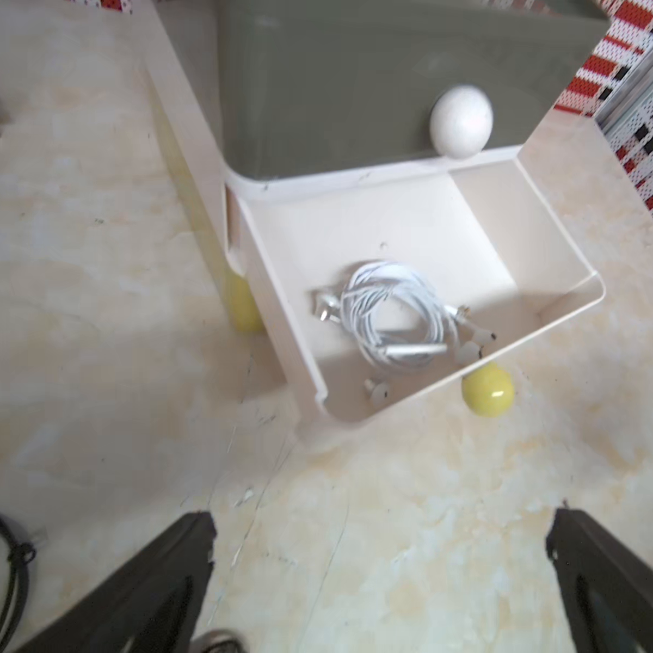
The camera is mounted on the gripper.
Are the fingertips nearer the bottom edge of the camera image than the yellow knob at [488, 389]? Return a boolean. True
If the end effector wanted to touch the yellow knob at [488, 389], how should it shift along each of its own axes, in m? 0.057m to the right, then 0.030m down, then 0.097m forward
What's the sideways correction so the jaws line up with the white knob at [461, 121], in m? 0.035m to the right
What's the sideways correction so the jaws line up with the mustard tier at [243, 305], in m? 0.089m to the left
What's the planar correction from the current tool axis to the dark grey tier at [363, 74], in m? 0.007m to the left, then 0.104m up
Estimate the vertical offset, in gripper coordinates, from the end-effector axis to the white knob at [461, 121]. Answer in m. 0.089m up
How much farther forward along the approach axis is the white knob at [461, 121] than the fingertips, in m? 0.120m
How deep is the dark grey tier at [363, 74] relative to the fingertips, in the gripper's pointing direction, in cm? 10.1cm
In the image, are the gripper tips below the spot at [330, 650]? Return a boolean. False
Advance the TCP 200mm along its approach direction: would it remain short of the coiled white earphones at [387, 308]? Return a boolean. False
